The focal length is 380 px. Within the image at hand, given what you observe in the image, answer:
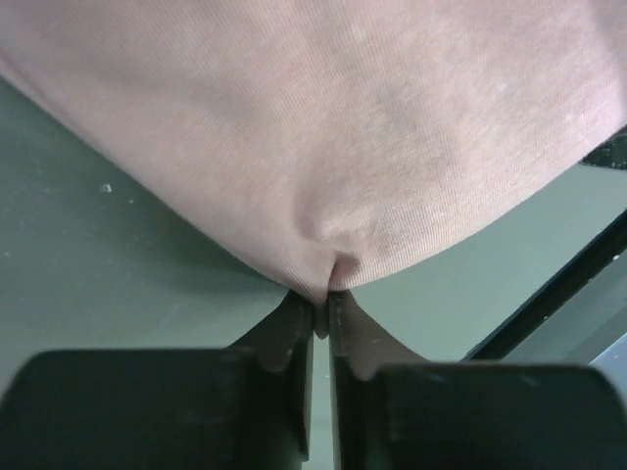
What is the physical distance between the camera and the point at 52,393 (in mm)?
32

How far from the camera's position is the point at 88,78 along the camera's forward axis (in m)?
0.082

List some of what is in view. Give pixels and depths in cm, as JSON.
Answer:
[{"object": "pink shirt", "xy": [323, 127], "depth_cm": 9.7}]

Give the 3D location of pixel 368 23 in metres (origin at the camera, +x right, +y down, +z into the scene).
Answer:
(0.011, -0.048, 0.086)

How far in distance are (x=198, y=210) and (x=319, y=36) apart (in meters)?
0.053

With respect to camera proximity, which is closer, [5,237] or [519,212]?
[5,237]

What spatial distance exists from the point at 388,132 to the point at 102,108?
68mm

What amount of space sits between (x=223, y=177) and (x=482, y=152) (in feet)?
0.226

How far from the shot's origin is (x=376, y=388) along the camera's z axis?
0.143ft

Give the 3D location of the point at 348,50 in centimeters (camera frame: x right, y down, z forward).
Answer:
(0.7, -4.3, 8.8)

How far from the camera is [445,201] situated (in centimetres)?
10.6

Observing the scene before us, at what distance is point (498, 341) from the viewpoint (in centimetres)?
26.1

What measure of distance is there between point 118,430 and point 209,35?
3.02 inches

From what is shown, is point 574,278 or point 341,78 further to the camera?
point 574,278

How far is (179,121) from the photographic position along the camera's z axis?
0.295ft

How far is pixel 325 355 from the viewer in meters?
0.183

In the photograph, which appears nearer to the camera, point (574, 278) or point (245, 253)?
point (245, 253)

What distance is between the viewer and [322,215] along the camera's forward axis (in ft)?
0.346
